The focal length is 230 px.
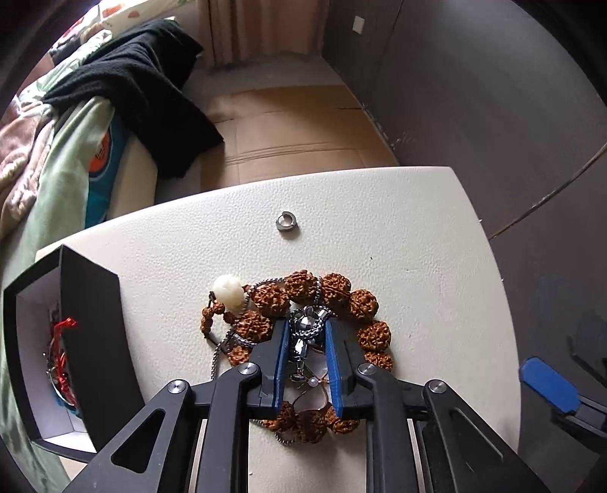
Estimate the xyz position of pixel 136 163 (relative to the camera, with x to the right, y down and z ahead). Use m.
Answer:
(-0.400, -0.236, 0.405)

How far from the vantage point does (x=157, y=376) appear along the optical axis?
0.11m

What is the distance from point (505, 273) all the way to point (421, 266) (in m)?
0.48

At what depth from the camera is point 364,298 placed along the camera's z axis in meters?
0.12

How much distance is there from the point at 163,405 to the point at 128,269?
0.12 meters

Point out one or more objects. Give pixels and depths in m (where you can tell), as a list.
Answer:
- small silver ring (286, 221)
- open black box (91, 341)
- floor (296, 125): 0.771 m
- white table (417, 246): 0.148 m
- silver chain necklace (307, 326)
- white bead (228, 290): 0.115 m

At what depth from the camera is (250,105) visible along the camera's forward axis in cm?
80.0

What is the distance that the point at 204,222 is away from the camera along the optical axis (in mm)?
143

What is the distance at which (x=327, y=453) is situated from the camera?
10.4cm

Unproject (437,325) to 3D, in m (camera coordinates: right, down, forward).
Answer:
(0.087, 0.041, 0.132)

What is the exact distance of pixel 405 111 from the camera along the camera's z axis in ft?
2.00

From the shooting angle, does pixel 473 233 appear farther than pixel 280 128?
No

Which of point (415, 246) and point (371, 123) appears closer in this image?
point (415, 246)

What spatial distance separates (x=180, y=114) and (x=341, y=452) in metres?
0.74

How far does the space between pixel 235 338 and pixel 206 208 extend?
0.09 m

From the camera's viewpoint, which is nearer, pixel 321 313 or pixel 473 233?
pixel 321 313

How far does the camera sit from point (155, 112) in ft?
1.28

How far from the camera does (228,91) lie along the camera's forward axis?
836 mm
